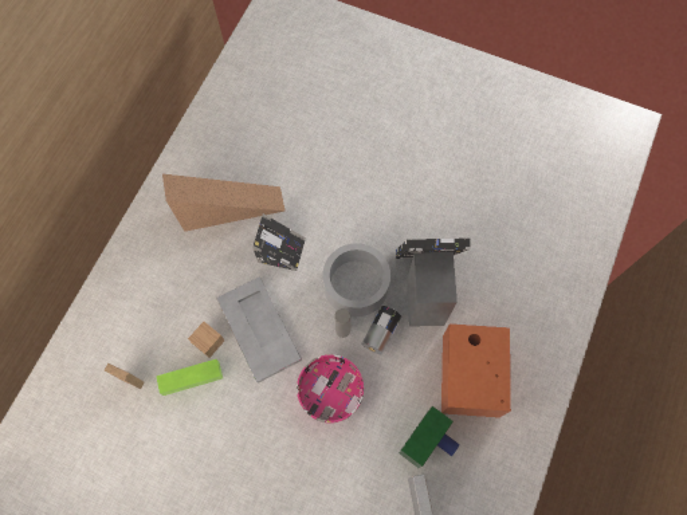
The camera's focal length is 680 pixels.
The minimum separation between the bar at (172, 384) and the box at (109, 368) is 2 centimeters.
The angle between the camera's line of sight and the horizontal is 70°.
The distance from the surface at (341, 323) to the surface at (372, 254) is 12 centimeters.
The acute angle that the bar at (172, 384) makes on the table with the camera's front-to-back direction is 75°.
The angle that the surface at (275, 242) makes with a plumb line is 44°.
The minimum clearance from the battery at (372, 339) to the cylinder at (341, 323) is 2 centimeters.
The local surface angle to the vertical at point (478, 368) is 90°.
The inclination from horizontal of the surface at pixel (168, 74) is 90°.
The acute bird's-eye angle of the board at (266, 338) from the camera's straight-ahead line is 27°.
